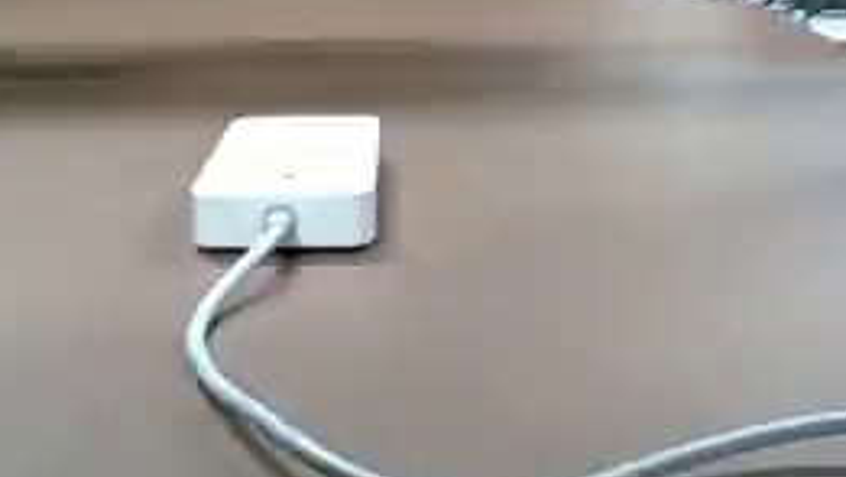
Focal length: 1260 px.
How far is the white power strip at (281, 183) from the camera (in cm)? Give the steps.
Real size ≈ 8.7 cm
Opposite edges: (196, 183), (377, 183)
Size in the image = 377 − 196 = 181 px
Distance from the camera = focal length × real size / size in the image = 1260 × 8.7 / 181 = 60.6 cm
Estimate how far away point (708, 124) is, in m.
0.81
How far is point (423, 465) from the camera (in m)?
0.40
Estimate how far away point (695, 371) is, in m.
0.46
